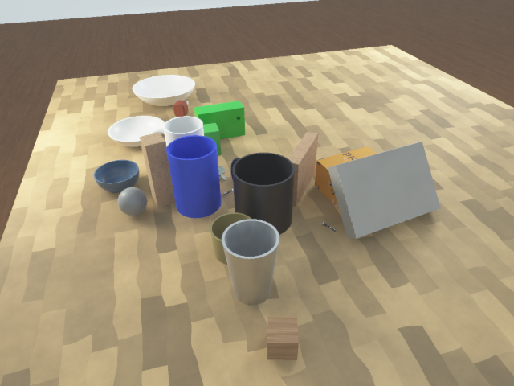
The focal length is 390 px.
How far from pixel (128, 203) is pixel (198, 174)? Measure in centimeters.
approx. 12.2 centimetres
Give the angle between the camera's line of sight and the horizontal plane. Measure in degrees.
approx. 36°
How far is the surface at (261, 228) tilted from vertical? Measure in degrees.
approx. 6°
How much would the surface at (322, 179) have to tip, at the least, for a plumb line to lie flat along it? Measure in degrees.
approx. 0°
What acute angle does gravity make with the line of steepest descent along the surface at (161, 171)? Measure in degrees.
approx. 0°
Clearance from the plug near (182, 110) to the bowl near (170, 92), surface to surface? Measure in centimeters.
approx. 1.1 centimetres
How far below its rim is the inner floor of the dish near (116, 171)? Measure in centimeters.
approx. 2.7 centimetres
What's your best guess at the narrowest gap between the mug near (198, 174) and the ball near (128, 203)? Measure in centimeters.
approx. 4.3 centimetres
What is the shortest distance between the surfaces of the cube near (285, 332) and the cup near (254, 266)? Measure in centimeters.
approx. 3.8 centimetres
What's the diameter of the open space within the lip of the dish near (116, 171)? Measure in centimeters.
approx. 7.1 centimetres
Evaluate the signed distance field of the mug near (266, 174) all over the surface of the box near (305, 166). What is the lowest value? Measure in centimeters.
approx. 0.4 centimetres
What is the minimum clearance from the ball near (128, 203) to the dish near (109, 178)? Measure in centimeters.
approx. 3.1 centimetres
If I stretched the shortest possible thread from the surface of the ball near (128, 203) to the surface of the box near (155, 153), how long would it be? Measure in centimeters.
approx. 1.3 centimetres
